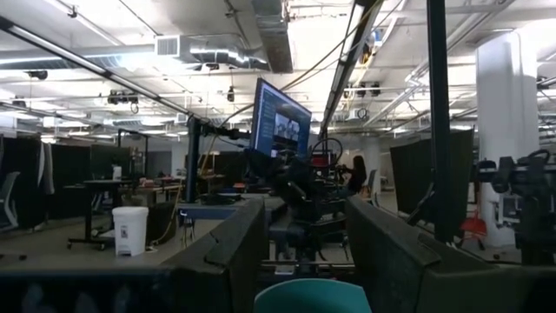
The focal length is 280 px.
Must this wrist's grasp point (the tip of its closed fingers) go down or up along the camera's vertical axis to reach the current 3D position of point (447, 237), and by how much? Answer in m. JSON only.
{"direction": "down", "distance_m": 0.170}

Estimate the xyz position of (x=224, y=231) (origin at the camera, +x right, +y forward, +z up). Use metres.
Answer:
(-0.015, 0.074, -0.019)

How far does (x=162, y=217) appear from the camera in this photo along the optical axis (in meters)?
3.830

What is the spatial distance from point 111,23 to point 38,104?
114.99 inches

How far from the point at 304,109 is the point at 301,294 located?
123.0 centimetres

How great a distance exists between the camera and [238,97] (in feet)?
16.372

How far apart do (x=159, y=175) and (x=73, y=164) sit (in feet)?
4.645

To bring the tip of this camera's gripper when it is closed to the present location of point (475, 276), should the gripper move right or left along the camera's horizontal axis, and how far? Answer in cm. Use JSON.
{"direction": "right", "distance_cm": 2.1}

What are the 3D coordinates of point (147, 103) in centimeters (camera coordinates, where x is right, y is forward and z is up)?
(-235.6, 495.8, 98.1)

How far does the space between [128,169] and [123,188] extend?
13.46 inches

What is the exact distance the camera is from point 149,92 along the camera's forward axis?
441.7 centimetres

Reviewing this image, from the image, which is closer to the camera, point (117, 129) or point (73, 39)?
point (73, 39)

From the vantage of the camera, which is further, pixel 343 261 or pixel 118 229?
pixel 118 229

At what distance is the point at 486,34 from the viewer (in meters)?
3.300

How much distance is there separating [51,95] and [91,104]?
1.936ft

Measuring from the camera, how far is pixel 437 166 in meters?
0.686

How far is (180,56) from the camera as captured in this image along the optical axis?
3153mm

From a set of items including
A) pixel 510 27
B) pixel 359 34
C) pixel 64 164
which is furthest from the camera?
pixel 64 164

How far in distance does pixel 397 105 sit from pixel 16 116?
632.3 cm

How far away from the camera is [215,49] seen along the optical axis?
3170 millimetres

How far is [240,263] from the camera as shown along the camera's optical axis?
6.4 cm

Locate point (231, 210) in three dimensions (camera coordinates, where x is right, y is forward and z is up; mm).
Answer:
(-186, 1073, -196)

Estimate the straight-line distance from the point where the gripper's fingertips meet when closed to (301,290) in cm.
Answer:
18.4

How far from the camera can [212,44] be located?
3165mm

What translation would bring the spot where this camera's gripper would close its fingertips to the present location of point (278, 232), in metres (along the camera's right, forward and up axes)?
(-0.015, 0.638, -0.175)

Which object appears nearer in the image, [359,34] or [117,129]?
[359,34]

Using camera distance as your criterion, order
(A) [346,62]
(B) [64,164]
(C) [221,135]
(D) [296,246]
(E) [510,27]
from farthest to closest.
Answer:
1. (B) [64,164]
2. (E) [510,27]
3. (A) [346,62]
4. (C) [221,135]
5. (D) [296,246]
